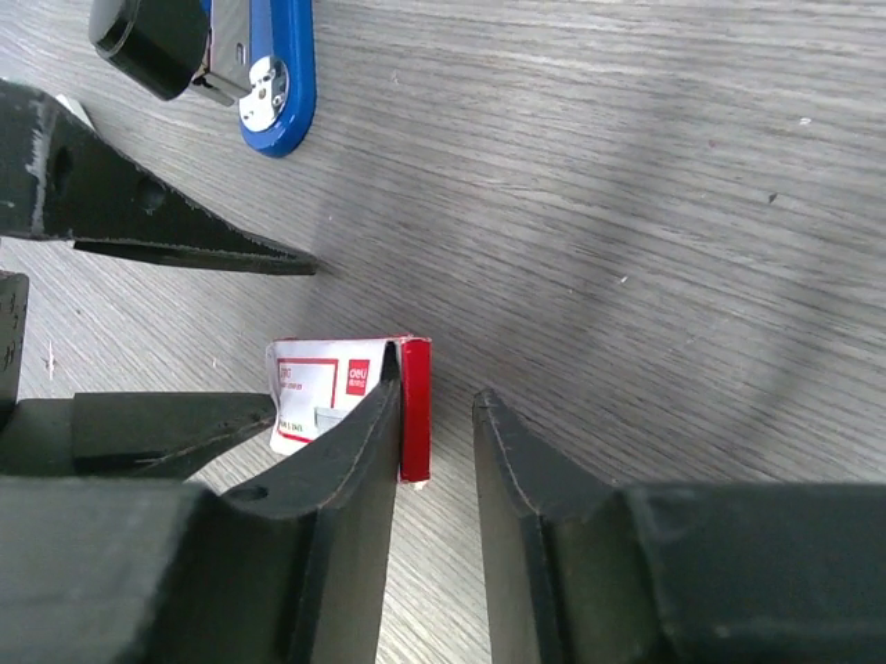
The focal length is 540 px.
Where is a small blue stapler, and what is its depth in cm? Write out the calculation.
Position in the image: (270, 76)
Endpoints: (132, 78), (314, 78)
Apparent span = 314 − 132 = 182 px
Physical span ≈ 6.1 cm
Depth = focal length × physical span ÷ apparent span = 540 × 6.1 ÷ 182 = 18.1 cm
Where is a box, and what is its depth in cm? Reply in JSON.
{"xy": [417, 401], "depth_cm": 13.4}
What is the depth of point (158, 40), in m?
0.151
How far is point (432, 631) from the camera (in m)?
0.160
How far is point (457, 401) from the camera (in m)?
0.159
